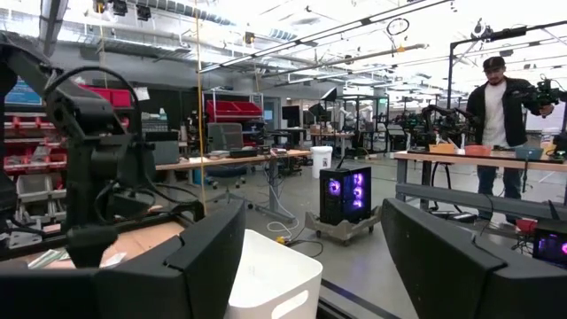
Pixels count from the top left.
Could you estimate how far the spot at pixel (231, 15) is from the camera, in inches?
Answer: 152.3 inches from the camera.
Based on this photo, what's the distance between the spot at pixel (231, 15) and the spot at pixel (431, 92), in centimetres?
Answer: Around 350.4 centimetres.
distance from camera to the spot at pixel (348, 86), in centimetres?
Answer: The camera is 506.1 centimetres from the spot at pixel (348, 86).
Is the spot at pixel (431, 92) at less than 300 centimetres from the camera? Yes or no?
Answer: no
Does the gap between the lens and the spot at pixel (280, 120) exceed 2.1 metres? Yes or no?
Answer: yes
